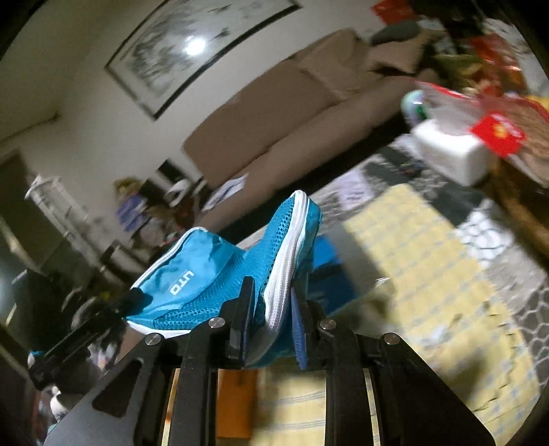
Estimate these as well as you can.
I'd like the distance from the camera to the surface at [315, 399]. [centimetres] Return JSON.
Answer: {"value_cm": 22.0}
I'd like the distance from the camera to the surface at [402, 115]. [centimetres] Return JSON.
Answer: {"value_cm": 80.7}
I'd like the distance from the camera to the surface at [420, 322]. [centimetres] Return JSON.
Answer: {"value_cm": 20.5}
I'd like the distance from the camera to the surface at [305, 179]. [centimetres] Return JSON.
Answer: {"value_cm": 103.5}
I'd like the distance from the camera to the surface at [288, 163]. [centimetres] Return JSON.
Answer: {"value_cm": 102.5}
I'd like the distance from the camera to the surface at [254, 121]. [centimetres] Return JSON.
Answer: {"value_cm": 140.9}
